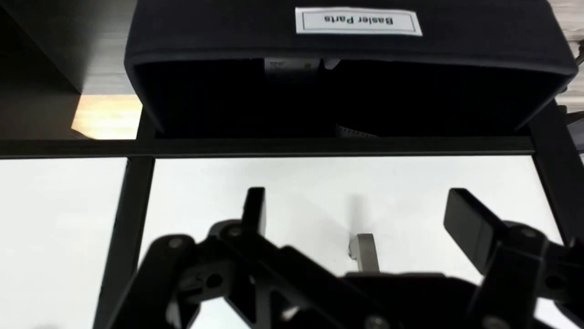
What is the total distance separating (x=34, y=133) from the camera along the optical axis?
62.1 cm

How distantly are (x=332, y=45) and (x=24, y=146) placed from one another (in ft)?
0.884

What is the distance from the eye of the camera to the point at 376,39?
0.751ft

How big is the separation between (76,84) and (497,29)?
2.618 ft

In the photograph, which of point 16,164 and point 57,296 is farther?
point 16,164

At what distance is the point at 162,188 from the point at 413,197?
20.6 centimetres

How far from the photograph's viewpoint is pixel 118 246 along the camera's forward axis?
25.3cm

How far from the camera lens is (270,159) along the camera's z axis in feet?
0.944

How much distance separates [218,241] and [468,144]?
10.38 inches

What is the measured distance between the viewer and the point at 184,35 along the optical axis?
0.742 ft

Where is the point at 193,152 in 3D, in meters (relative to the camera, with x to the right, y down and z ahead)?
(-0.086, -0.011, 0.286)

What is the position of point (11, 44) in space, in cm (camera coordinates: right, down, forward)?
(-48.0, -20.7, 57.0)

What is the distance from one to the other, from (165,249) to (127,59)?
0.558ft

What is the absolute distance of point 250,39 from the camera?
225 mm

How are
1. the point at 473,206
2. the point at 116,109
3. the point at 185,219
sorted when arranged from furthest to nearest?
the point at 116,109 → the point at 185,219 → the point at 473,206

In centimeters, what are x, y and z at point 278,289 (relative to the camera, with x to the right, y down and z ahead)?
(-0.4, 3.2, 8.7)

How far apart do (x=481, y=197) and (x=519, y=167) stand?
0.050 metres

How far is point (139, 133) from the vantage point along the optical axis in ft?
0.976

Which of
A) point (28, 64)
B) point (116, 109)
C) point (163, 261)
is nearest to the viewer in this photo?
point (163, 261)

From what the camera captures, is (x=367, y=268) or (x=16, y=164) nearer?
(x=367, y=268)

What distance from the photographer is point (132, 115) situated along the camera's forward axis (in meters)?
0.844

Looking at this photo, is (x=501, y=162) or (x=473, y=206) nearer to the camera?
(x=473, y=206)

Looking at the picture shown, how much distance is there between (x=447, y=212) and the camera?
0.525 feet
